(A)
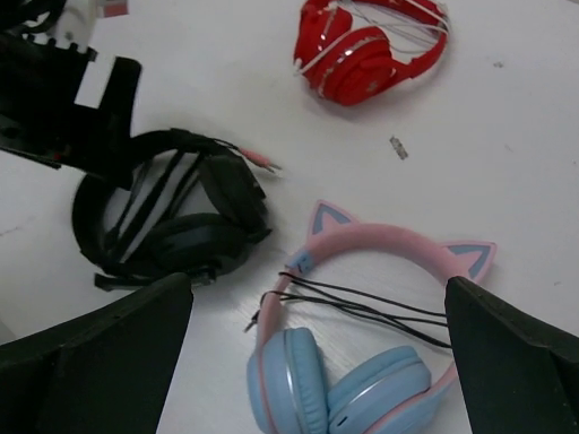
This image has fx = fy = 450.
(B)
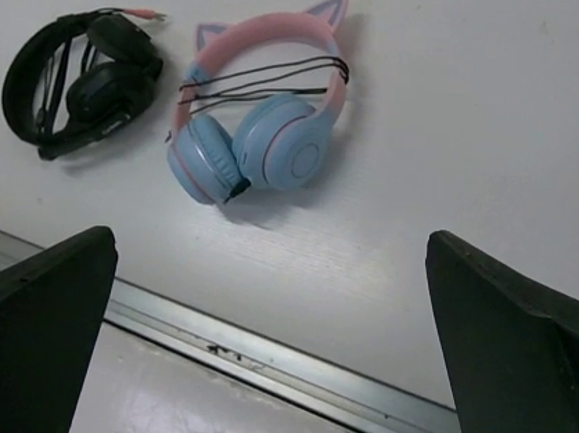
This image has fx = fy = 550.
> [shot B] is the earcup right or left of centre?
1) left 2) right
1
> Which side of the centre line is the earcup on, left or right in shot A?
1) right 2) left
1
